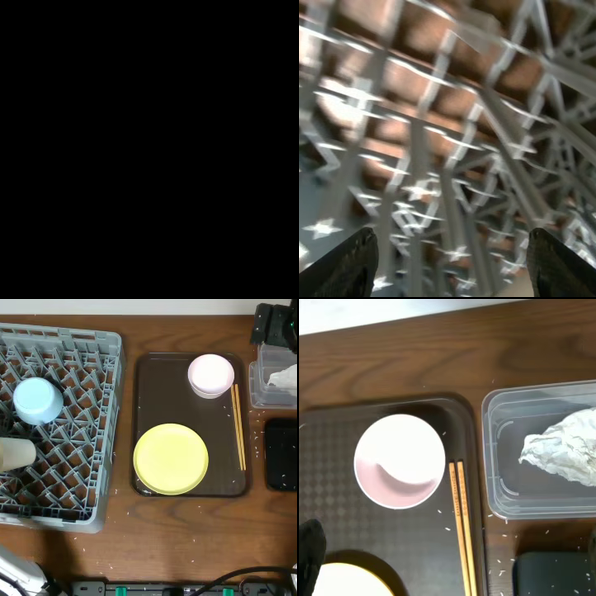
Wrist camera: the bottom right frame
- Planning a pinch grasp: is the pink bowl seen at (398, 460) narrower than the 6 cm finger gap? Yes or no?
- No.
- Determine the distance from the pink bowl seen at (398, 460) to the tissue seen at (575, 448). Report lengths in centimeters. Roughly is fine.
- Roughly 24 cm.
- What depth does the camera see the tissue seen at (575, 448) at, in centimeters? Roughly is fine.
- Roughly 33 cm.
